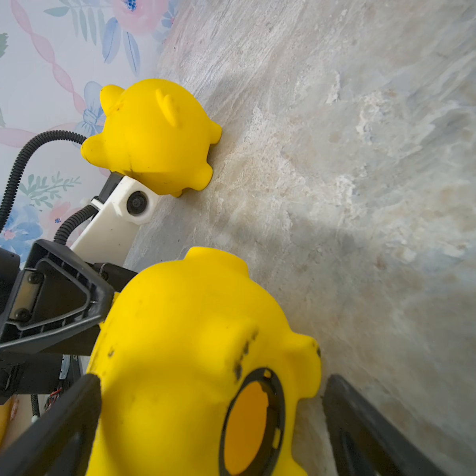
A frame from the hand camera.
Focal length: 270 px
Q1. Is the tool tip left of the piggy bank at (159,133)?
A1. No.

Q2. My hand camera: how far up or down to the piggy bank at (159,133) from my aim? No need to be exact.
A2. In the tool frame, the up-or-down offset from the tool line to the piggy bank at (159,133) is 6 cm up.

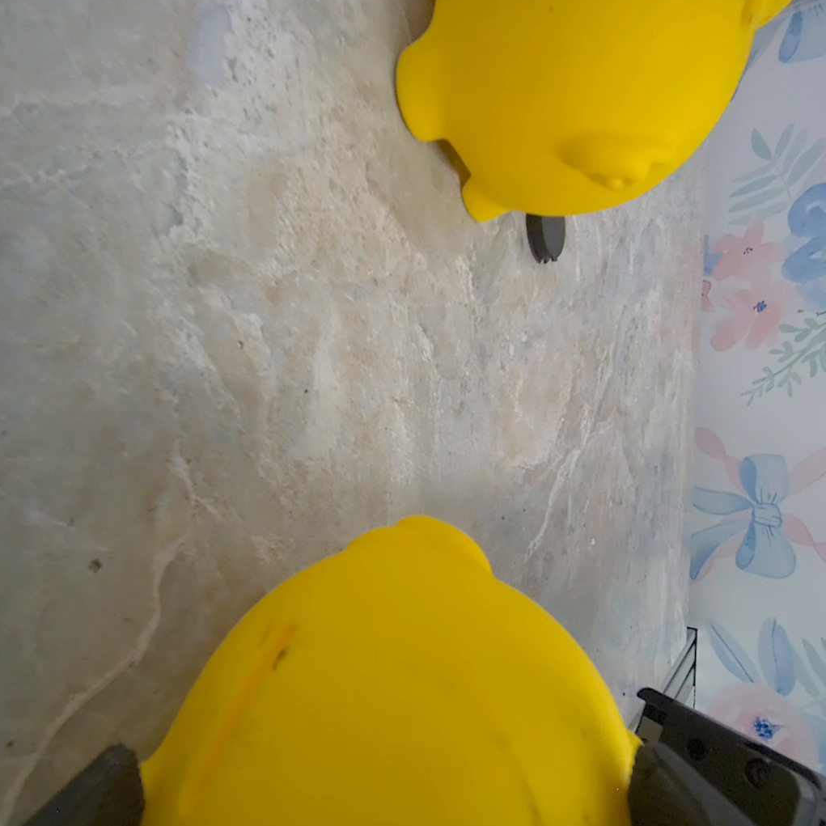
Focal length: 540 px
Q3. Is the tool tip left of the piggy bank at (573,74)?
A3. Yes.

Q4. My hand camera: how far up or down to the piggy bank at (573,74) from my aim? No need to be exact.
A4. In the tool frame, the up-or-down offset from the tool line to the piggy bank at (573,74) is 11 cm up.

